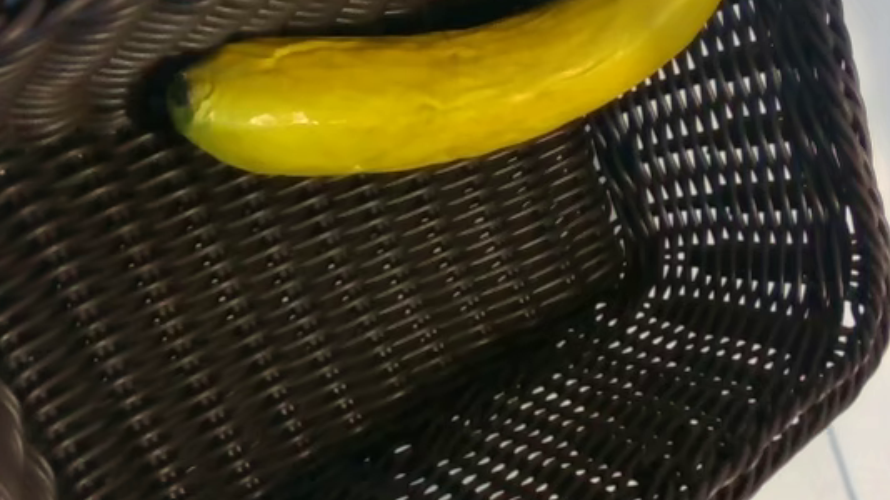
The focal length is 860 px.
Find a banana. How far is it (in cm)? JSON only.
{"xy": [275, 105], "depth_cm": 18.9}
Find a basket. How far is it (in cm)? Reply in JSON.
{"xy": [219, 430], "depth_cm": 21.1}
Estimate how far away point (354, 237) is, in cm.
22.7
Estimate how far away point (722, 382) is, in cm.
23.3
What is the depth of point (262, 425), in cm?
21.7
